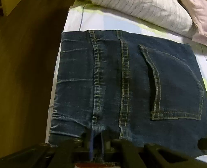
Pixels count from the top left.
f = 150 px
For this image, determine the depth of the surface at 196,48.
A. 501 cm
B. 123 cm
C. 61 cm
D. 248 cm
C. 61 cm

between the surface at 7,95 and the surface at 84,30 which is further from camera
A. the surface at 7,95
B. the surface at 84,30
A. the surface at 7,95

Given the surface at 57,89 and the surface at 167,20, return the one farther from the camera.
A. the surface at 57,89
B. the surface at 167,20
B. the surface at 167,20

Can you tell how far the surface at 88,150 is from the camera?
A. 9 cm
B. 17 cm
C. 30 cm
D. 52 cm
A. 9 cm

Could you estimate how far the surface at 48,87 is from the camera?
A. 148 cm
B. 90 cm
B. 90 cm

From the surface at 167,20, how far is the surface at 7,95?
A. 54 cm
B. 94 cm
B. 94 cm

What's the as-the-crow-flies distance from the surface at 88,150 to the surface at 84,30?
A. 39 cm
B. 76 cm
A. 39 cm

